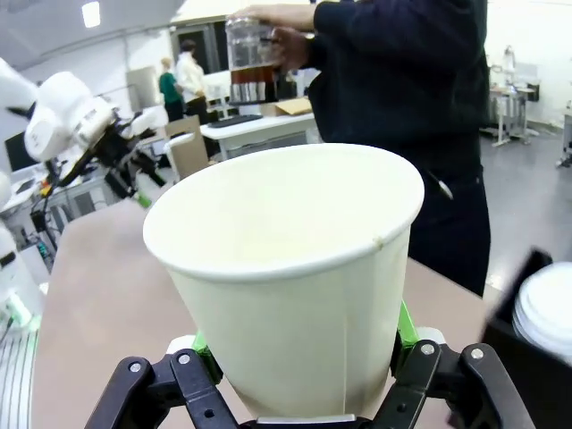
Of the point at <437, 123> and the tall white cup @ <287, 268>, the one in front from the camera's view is the tall white cup @ <287, 268>.
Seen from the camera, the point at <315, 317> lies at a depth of 2.8 inches.
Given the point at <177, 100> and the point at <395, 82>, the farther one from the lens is the point at <177, 100>.
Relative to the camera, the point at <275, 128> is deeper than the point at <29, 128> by 51.8 inches.
